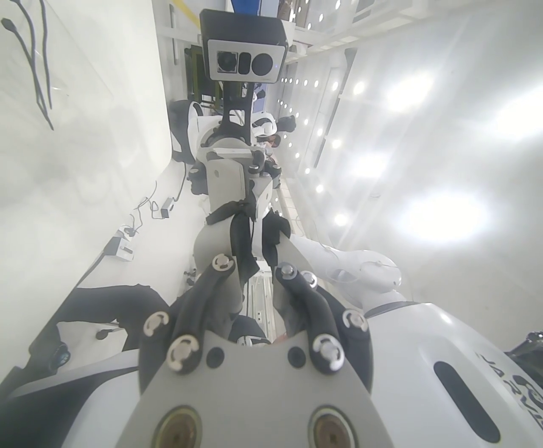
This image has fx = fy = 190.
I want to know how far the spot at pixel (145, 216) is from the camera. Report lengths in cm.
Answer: ~183.4 cm
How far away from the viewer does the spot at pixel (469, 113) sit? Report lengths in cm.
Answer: ~307.0 cm
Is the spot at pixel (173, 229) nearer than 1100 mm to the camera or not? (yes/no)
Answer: No
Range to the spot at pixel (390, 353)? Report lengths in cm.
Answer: ~27.4 cm
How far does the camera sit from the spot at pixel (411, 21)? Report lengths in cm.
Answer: ~378.6 cm
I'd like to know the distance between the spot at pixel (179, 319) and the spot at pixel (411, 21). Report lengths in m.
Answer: ~6.288 m
